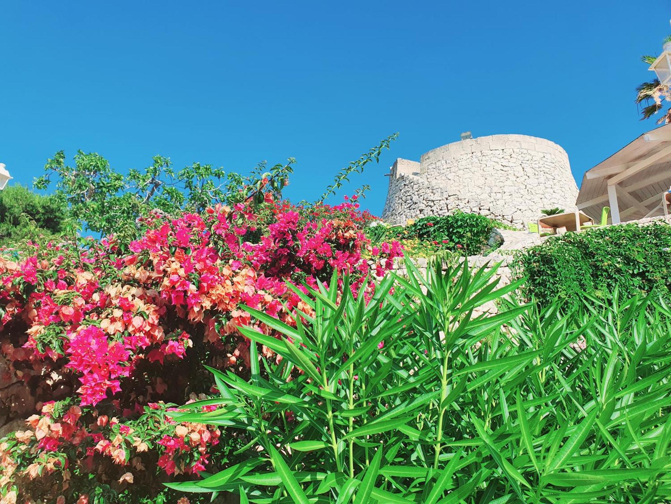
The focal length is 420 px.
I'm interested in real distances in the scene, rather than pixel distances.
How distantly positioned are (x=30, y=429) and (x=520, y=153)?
76.9 ft

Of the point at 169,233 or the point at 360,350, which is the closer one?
the point at 360,350

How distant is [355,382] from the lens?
1249 millimetres

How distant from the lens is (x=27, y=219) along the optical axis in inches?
129

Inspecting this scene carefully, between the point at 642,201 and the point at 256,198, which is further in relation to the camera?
the point at 642,201

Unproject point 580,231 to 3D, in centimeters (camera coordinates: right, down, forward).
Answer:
(478, -41, 817)

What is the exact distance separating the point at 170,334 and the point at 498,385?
1.60 meters

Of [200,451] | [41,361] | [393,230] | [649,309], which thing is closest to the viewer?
[200,451]

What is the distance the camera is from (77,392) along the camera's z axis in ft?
7.08

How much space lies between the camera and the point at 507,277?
7.59 meters

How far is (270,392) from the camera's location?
41.3 inches

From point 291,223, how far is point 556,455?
237 cm

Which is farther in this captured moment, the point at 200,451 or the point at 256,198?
the point at 256,198

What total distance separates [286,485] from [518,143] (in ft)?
78.9

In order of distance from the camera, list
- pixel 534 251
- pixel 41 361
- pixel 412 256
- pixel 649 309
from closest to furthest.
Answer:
pixel 41 361 < pixel 649 309 < pixel 534 251 < pixel 412 256

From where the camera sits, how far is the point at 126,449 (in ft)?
6.56

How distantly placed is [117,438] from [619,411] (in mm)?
2002

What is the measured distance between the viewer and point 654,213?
1300 cm

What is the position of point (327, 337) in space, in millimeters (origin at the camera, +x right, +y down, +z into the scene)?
(-20, 213, 1053)

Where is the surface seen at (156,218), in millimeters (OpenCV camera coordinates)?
(-1364, -255, 3207)

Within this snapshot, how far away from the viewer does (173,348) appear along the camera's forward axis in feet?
6.80

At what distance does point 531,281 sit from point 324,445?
7.07m

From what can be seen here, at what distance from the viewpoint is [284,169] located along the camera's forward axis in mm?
2754
